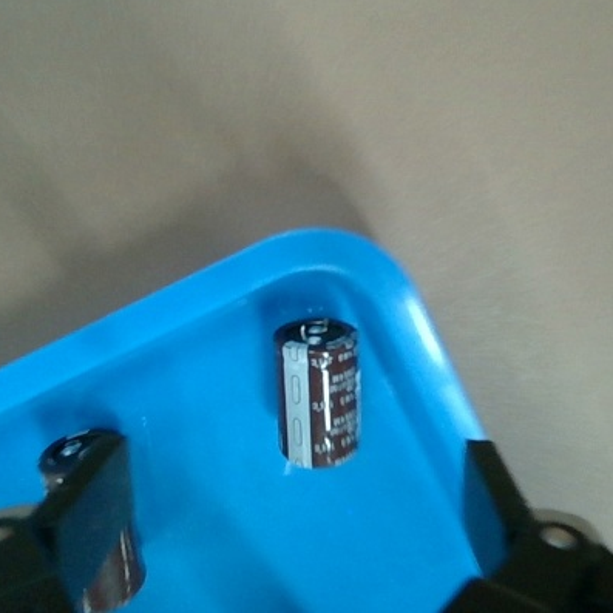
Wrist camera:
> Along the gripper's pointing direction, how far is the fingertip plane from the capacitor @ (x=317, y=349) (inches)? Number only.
1.6
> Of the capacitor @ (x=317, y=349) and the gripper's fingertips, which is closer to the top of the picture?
The capacitor @ (x=317, y=349).
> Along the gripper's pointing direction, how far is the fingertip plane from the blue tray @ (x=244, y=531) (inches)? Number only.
2.9
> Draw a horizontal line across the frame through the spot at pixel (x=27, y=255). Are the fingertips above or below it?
Below.
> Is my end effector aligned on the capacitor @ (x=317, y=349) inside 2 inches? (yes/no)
Yes.
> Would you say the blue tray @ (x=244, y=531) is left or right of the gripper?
left
